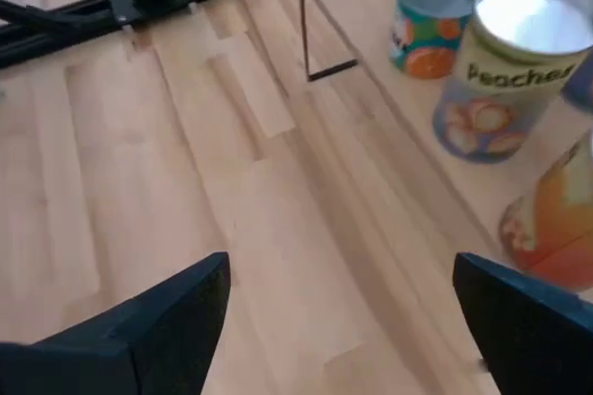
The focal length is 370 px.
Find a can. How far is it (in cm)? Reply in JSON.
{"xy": [533, 34], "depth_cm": 18.5}
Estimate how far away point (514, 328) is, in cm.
8.0
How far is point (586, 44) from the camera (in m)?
0.180
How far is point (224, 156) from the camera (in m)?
0.458
